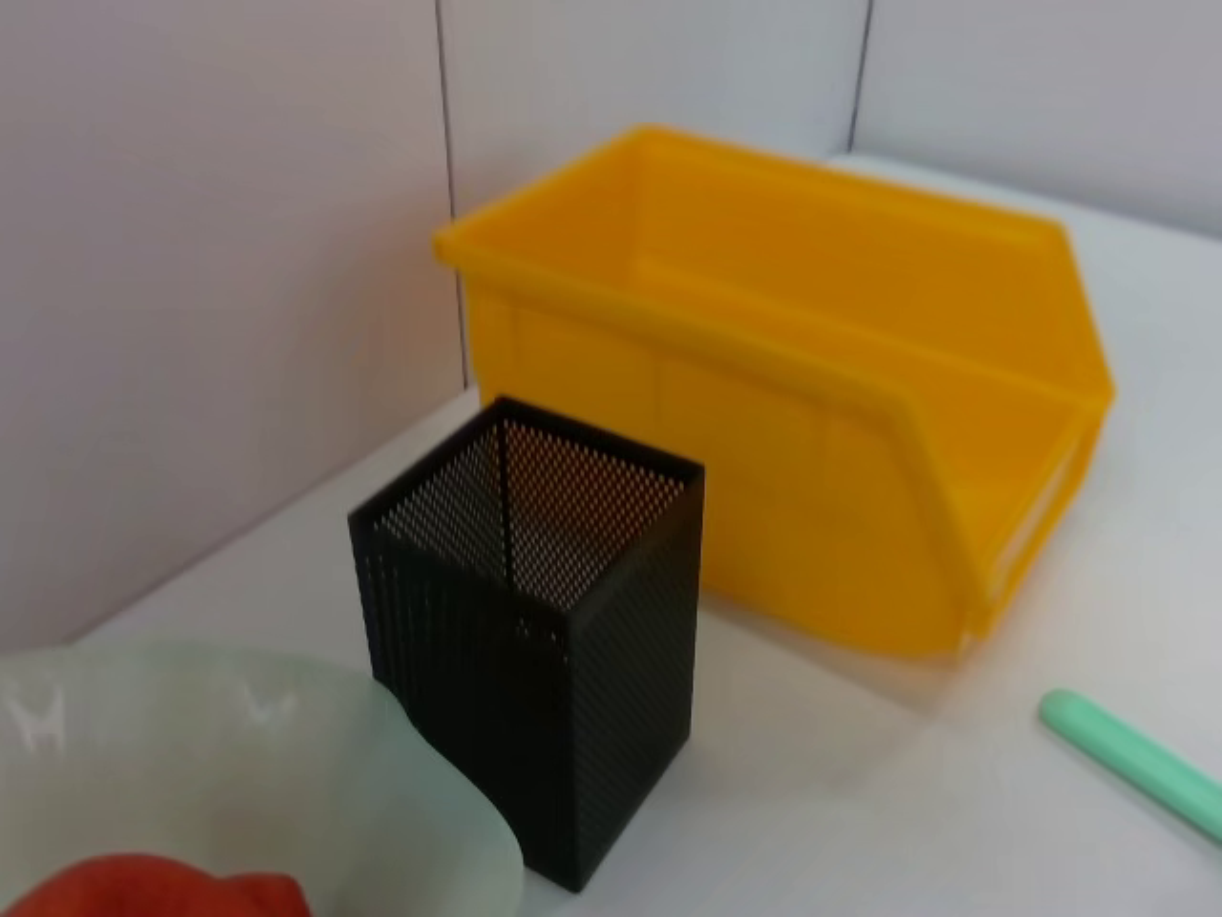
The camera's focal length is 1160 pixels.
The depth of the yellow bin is 47.8 cm.
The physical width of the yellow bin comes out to 23.7 cm.
